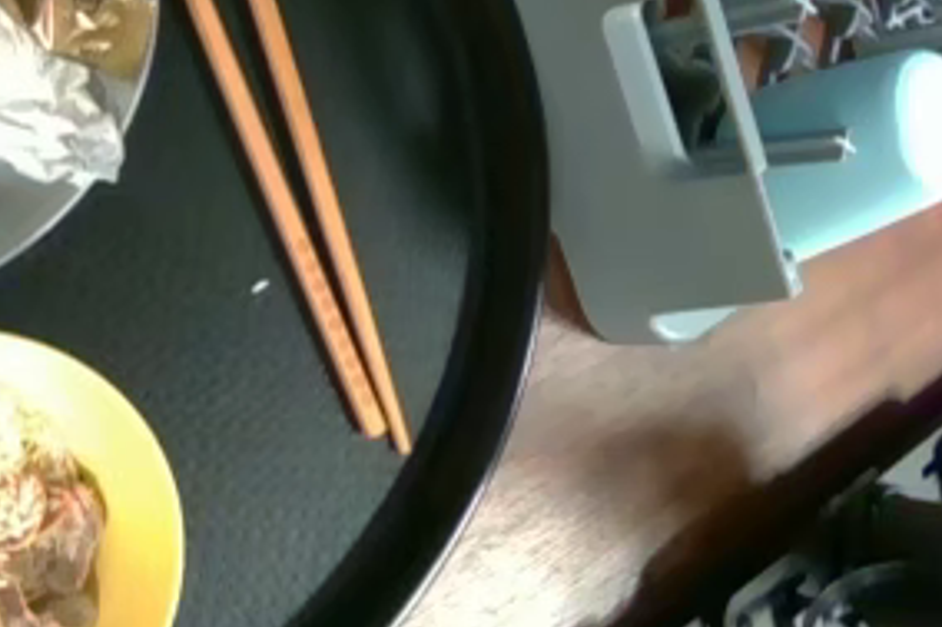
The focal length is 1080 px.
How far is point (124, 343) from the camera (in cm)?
32.3
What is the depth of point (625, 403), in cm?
44.7
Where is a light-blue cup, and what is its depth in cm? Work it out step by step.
Location: (900, 101)
Endpoints: (845, 64), (898, 221)
Apparent size = √((898 - 845)² + (221 - 64)²) = 166 px
Real size ≈ 6.3 cm
Depth = focal length · real size / apparent size = 1080 · 6.3 / 166 = 41.0 cm
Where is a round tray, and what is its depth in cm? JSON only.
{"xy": [154, 290], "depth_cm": 32.9}
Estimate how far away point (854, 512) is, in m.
0.488
